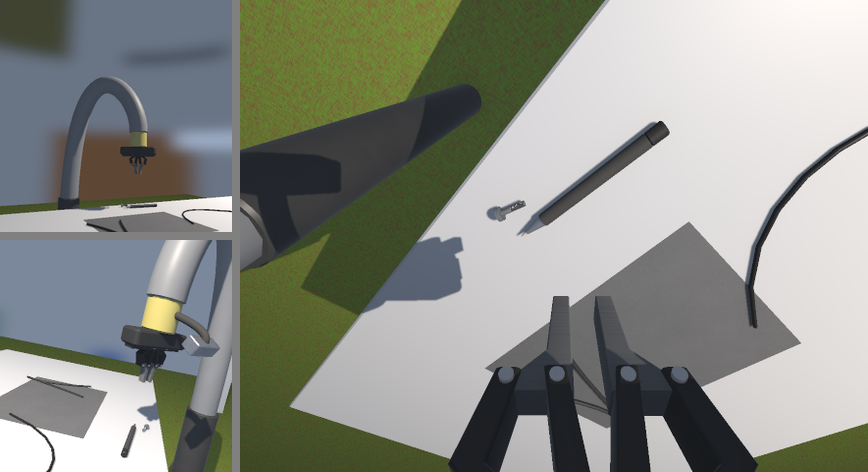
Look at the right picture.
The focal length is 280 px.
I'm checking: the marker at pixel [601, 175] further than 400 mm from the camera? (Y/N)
N.
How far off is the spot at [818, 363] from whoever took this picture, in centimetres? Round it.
About 35 cm.
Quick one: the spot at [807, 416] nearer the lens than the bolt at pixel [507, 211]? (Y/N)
N.
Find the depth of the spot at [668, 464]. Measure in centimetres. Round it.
About 52 cm.
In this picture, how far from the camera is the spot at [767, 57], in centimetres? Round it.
About 17 cm.
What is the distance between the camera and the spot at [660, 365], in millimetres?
About 352 mm.
